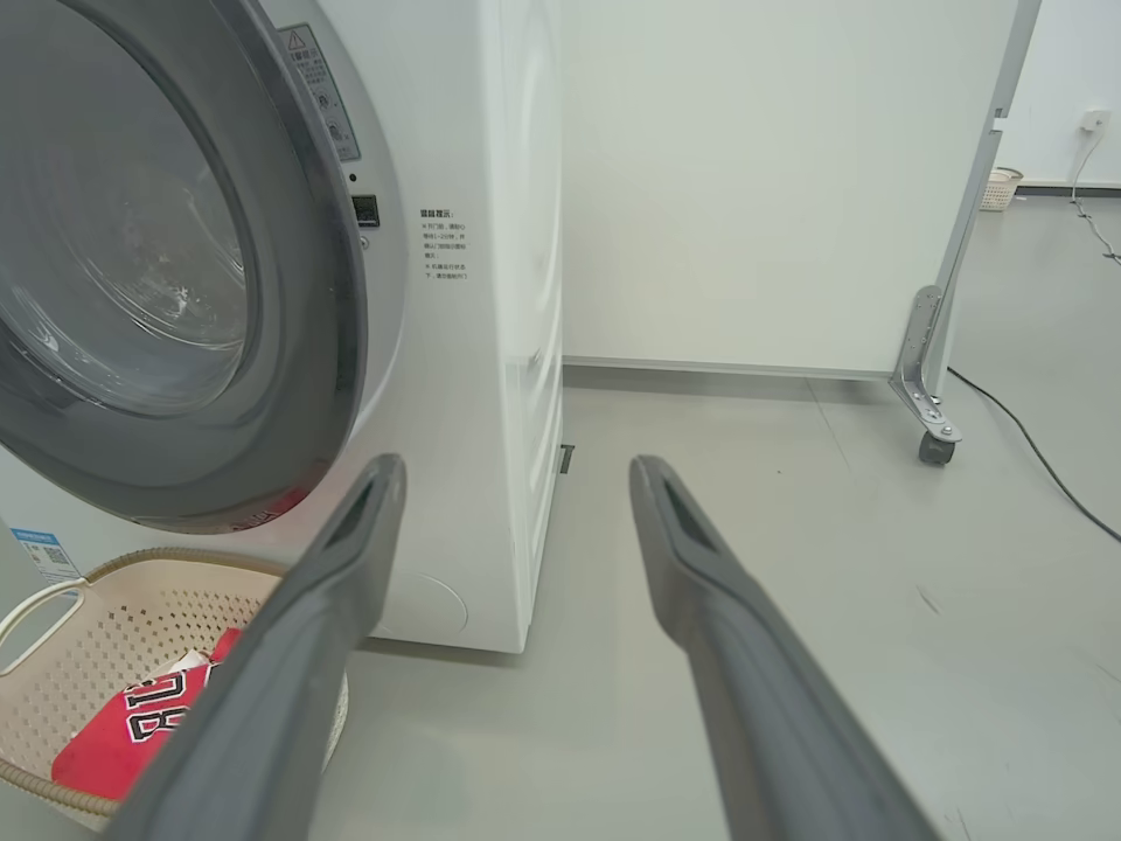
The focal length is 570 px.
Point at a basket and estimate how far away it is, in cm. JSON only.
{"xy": [165, 597], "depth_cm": 59.6}
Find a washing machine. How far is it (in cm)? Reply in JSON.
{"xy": [150, 231], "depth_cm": 45.6}
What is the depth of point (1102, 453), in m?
0.866
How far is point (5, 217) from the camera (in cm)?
46.3
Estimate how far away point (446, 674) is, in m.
0.624
